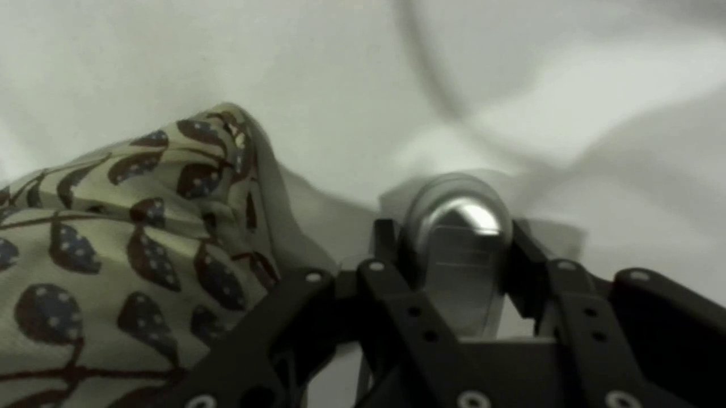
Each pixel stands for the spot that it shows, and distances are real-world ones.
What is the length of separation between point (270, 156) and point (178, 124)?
0.033 meters

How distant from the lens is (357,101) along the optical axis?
0.478 feet

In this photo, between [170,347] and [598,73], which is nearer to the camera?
[170,347]

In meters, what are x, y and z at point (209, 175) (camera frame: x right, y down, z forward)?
(-0.051, -0.010, 0.137)

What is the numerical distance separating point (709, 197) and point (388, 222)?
0.114m

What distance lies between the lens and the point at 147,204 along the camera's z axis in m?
0.122

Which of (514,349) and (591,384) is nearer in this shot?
(591,384)

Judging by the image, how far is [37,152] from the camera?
6.62 inches

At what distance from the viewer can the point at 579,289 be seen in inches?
4.52

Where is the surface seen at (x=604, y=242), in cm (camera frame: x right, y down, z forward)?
(9.1, 1.4, 15.8)

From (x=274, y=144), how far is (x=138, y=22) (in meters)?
0.061

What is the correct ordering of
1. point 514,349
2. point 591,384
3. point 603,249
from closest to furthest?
point 591,384 → point 514,349 → point 603,249

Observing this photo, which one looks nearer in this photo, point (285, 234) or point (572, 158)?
point (572, 158)

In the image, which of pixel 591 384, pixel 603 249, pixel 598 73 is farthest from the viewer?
pixel 603 249

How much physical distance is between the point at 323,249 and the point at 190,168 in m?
0.061

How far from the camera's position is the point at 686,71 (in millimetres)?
132

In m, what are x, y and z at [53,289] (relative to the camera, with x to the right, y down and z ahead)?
(-0.075, 0.020, 0.100)

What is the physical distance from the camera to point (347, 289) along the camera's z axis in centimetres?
12.3

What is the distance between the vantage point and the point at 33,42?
150 millimetres

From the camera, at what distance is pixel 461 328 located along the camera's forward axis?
151mm

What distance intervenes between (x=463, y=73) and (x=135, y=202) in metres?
0.110

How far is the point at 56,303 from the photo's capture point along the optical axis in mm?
98

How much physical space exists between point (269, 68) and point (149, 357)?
9.7 centimetres
